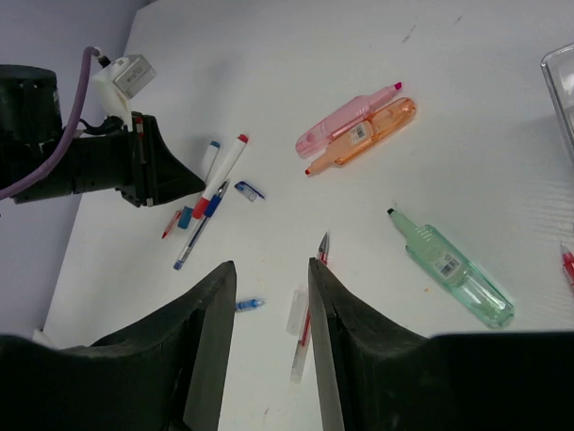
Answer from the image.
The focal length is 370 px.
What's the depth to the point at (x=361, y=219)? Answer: 0.327 metres
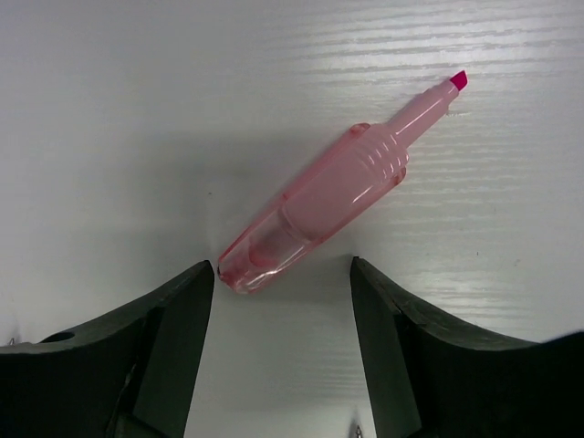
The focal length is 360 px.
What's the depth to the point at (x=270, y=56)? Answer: 0.135 metres
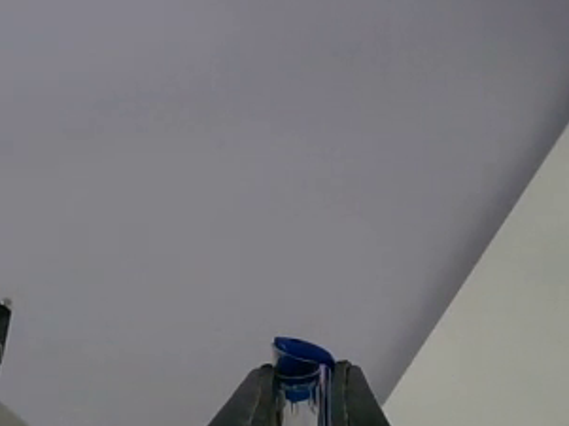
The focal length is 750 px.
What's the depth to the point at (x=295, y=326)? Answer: 0.659 metres
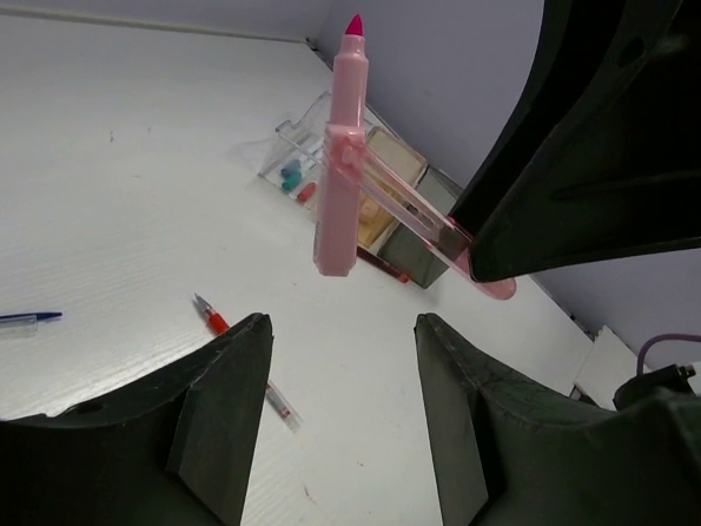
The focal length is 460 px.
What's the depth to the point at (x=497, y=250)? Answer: 0.149 metres
